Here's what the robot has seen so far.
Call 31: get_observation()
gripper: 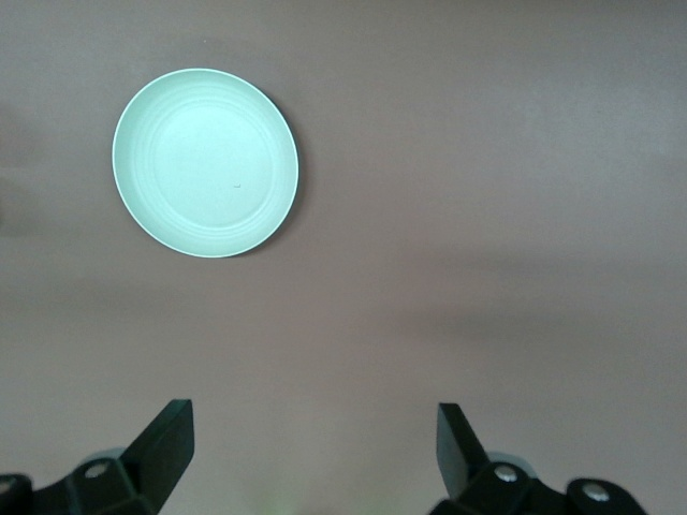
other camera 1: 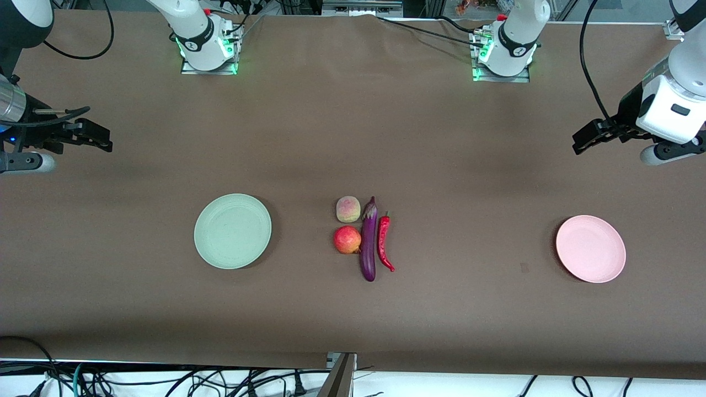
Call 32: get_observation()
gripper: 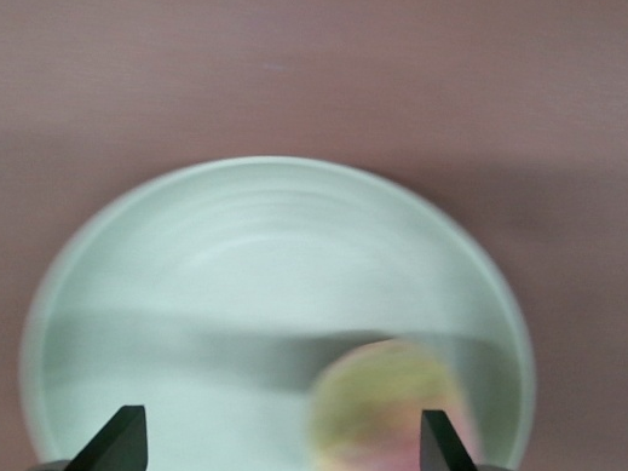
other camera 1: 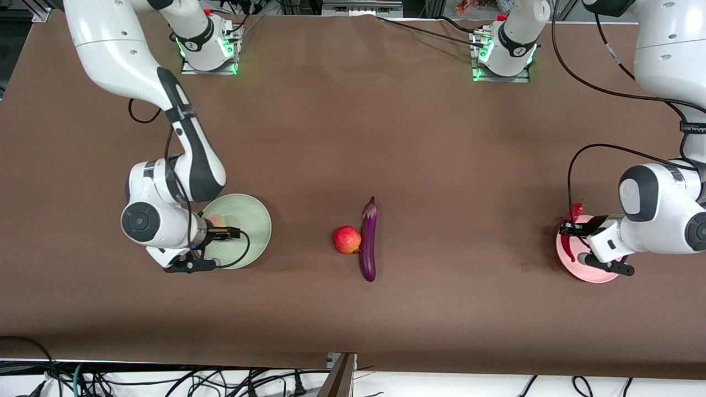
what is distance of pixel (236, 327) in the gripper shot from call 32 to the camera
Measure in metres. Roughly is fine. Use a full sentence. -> The camera sees pixel (236, 327) in the gripper shot from call 32 at a depth of 0.22 meters.
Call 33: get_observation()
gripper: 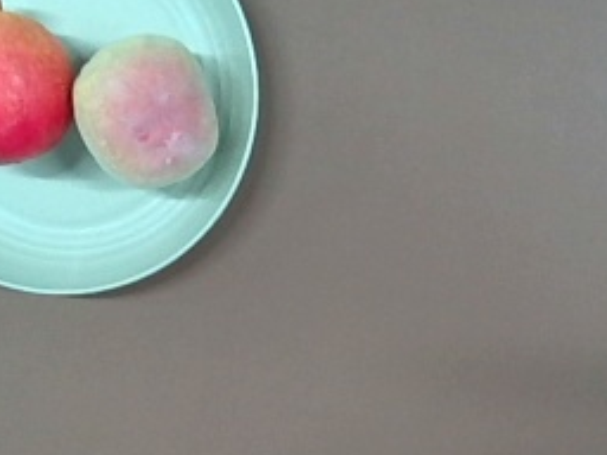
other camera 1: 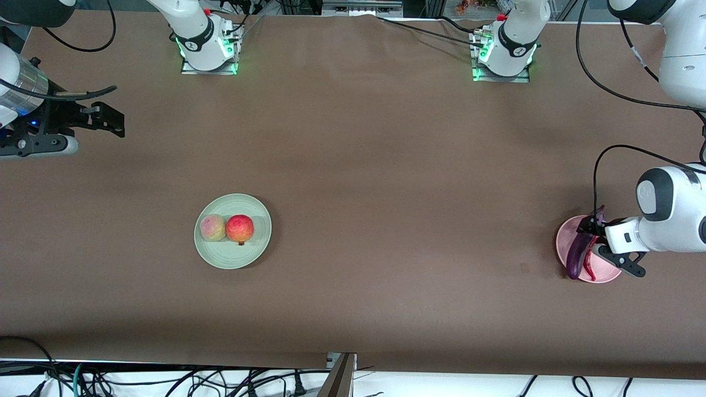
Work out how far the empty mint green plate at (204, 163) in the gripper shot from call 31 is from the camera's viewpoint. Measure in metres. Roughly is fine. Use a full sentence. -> The empty mint green plate at (204, 163) in the gripper shot from call 31 has a depth from the camera of 0.52 meters.
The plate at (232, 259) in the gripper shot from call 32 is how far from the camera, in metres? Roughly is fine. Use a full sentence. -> The distance from the camera to the plate at (232, 259) in the gripper shot from call 32 is 0.22 meters.
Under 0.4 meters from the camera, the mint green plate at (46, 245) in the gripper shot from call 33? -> no
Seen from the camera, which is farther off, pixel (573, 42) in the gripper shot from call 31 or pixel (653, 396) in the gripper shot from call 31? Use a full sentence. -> Measured from the camera, the farther of pixel (573, 42) in the gripper shot from call 31 and pixel (653, 396) in the gripper shot from call 31 is pixel (653, 396) in the gripper shot from call 31.
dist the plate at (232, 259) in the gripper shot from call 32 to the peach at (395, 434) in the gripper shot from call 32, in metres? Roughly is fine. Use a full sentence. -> From the plate at (232, 259) in the gripper shot from call 32 to the peach at (395, 434) in the gripper shot from call 32 it is 0.10 meters.
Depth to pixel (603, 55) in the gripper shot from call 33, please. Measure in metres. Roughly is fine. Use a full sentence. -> Pixel (603, 55) in the gripper shot from call 33 is at a depth of 0.54 meters.
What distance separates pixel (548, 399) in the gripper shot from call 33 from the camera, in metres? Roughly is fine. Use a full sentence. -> Along the camera's viewing axis, pixel (548, 399) in the gripper shot from call 33 is 0.56 meters out.
